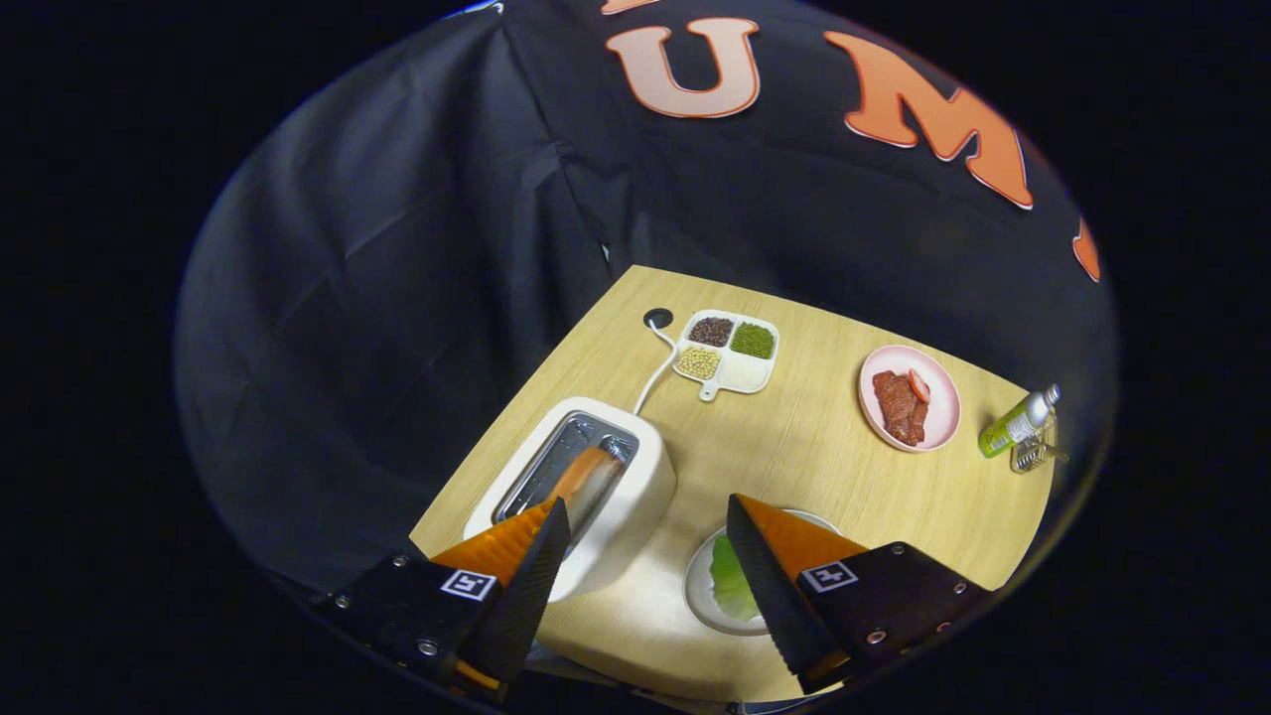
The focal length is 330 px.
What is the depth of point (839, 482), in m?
0.356
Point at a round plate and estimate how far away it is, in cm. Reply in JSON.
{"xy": [898, 358], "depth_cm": 43.7}
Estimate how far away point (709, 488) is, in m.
0.388
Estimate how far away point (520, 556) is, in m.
0.089
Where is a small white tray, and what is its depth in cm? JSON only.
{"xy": [743, 373], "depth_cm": 47.4}
